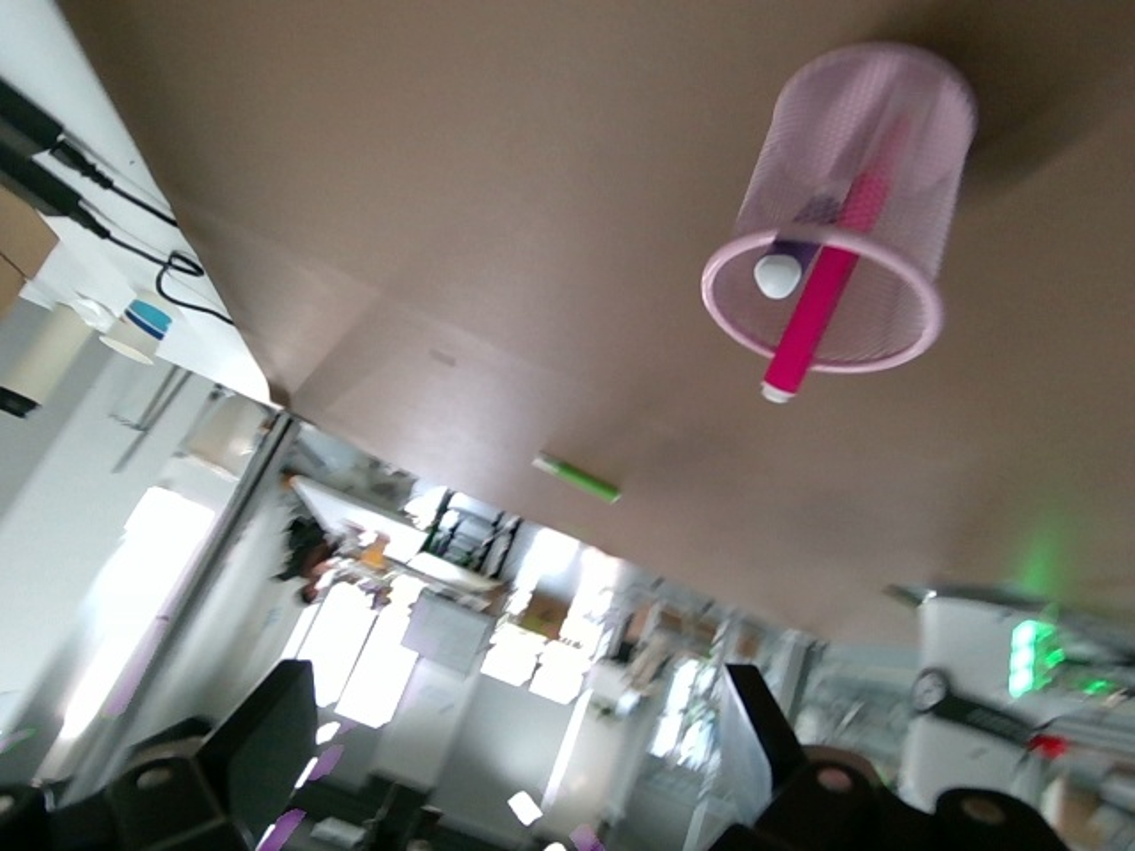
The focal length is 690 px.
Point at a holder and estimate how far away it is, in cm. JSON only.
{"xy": [887, 107], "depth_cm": 25.8}
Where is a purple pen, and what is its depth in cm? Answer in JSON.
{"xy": [798, 261], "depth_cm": 23.9}
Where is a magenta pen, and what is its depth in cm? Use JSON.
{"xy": [820, 302], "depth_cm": 27.0}
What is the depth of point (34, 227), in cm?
77.3
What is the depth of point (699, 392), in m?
0.589
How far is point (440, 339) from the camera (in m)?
0.696
